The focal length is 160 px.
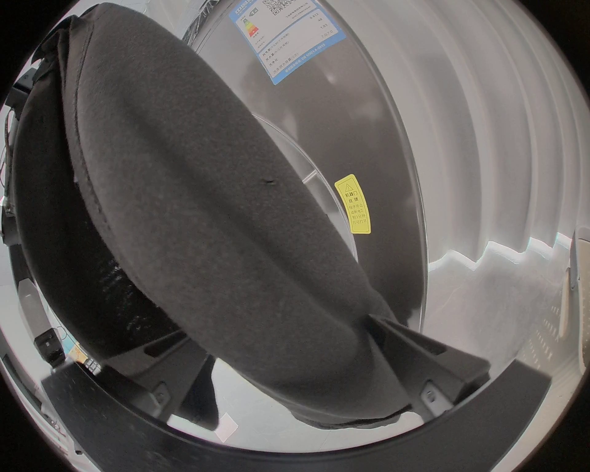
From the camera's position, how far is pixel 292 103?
0.104 metres

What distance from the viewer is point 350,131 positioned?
0.098 m

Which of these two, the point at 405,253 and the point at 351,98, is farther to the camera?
the point at 405,253

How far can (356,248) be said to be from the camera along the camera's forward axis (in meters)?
0.155

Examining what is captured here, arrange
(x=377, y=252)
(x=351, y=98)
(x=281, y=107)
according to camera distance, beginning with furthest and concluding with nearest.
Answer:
(x=377, y=252), (x=281, y=107), (x=351, y=98)

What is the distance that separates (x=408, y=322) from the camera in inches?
6.86

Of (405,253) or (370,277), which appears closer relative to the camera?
(405,253)

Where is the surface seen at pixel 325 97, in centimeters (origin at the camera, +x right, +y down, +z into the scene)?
(2.1, -9.9, 9.1)

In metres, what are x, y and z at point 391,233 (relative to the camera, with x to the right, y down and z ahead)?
(0.082, -0.002, 0.125)

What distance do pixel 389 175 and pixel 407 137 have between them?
0.030 metres

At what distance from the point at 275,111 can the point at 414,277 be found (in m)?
0.201

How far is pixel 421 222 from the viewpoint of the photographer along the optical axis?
0.106m

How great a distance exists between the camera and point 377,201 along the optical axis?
0.117 m

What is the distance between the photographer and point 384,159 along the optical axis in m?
0.097

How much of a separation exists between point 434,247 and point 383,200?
565 millimetres

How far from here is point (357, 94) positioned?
0.080m

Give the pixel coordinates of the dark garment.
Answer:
(215, 215)

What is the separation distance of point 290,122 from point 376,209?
0.102 meters
